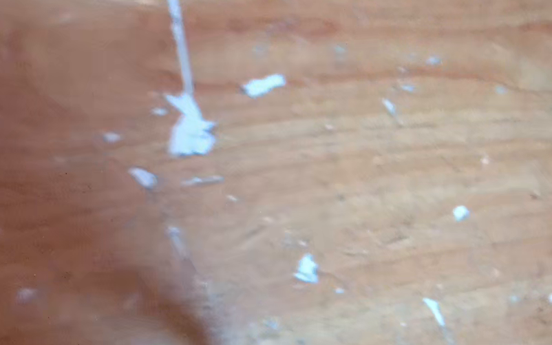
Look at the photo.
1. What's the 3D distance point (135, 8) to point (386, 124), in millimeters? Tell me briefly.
69 mm or so.
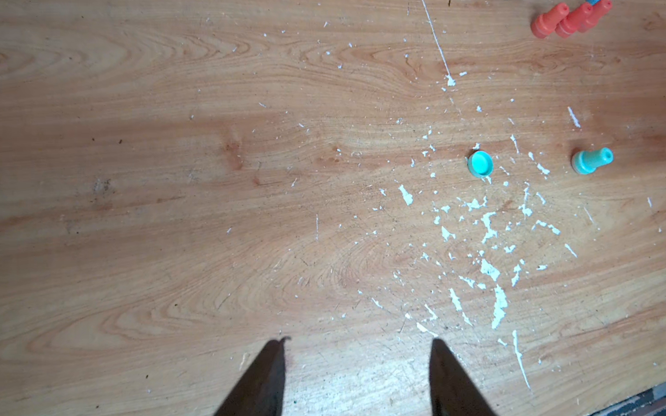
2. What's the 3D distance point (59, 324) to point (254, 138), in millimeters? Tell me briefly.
188 mm or so.
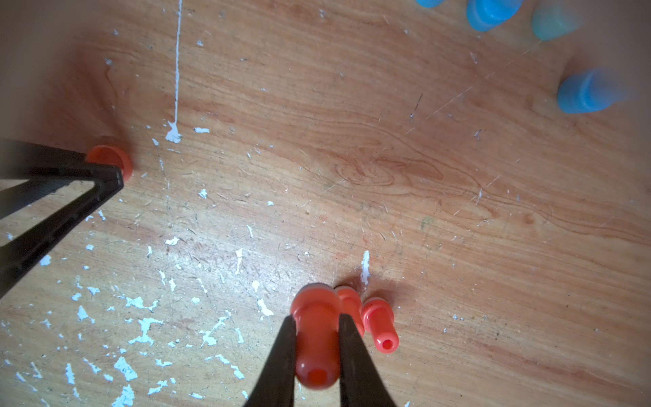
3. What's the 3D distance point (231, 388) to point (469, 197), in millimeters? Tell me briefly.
256 mm or so.
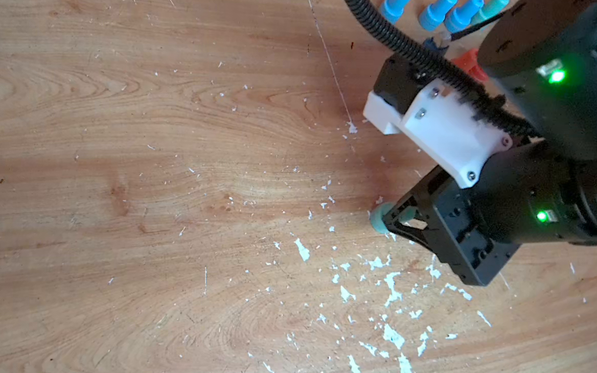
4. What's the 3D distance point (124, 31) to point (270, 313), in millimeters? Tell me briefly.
278 mm or so.
